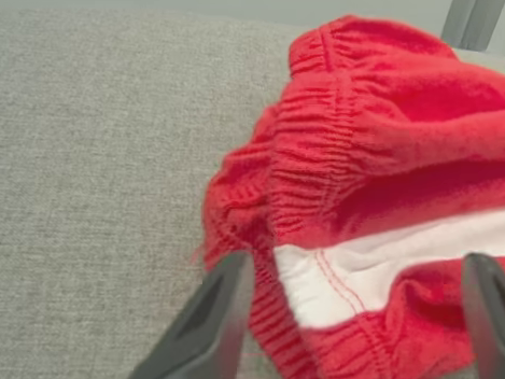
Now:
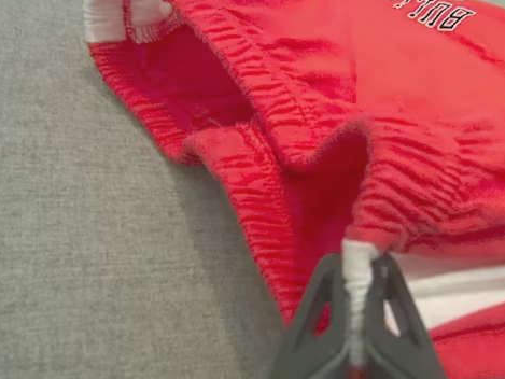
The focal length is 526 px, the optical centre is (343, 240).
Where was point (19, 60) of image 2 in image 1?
[214, 115]
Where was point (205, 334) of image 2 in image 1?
hidden
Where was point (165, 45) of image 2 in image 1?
hidden
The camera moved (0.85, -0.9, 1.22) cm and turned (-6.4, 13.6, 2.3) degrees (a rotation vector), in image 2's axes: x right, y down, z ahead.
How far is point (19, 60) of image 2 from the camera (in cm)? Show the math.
In image 1: (214, 115)
Lens distortion: too large to triangulate
Estimated depth ~ 18.7 cm
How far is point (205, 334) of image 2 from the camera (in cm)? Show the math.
In image 1: hidden, so can't triangulate
Estimated depth ~ 14.3 cm
